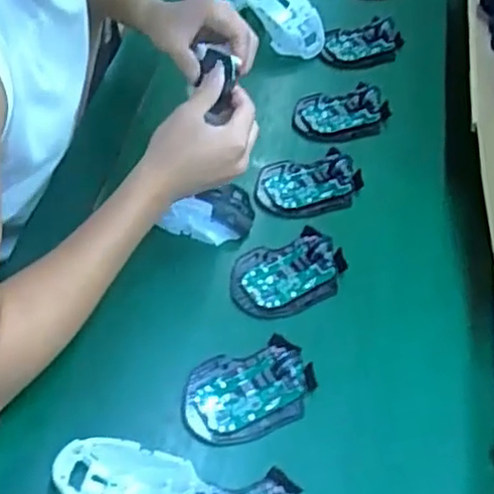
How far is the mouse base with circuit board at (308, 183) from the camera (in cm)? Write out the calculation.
Endpoints: (254, 200), (362, 173)
True size ≈ 11.6 cm
Size in the image = √((362 - 254)² + (200 - 173)²) = 111 px
Focal length ≈ 690 px
Distance = focal length · true size / size in the image = 690 · 11.6 / 111 = 72.1 cm
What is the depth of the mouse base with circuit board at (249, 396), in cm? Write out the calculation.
Endpoints: (182, 418), (314, 369)
True size ≈ 11.7 cm
Size in the image = √((314 - 182)² + (418 - 369)²) = 141 px
Distance = focal length · true size / size in the image = 690 · 11.7 / 141 = 57.3 cm
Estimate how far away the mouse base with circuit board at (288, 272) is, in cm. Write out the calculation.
Endpoints: (231, 299), (342, 251)
True size ≈ 11.4 cm
Size in the image = √((342 - 231)² + (299 - 251)²) = 121 px
Distance = focal length · true size / size in the image = 690 · 11.4 / 121 = 65.0 cm
